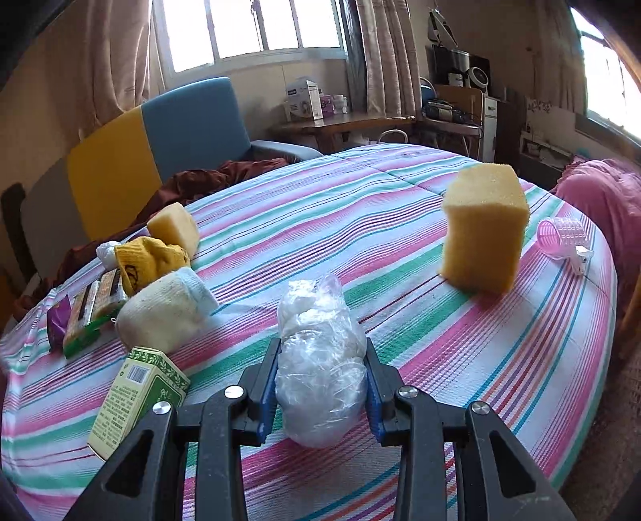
how far away is the striped bedspread @ (361, 200) from the camera in this shot
Use centimetres. Number only.
28.1
Any idea how far the cream sock @ (164, 309) is from pixel (436, 88), in centimetres? Number only.
224.3
the depth at the green box @ (136, 391), in centimetres? Number only.
8.9
Give the depth of the yellow sponge @ (485, 229) relative to the camera. Use centimetres. Number only.
11.3
Which is closer to where the photo was taken from, the yellow sock @ (150, 261) or the cream sock @ (164, 309)?
cream sock
depth from camera for pixel (212, 157)
Use centimetres. Number only.
78.9
camera to pixel (380, 466) distance pls
Use centimetres. Number only.
8.2
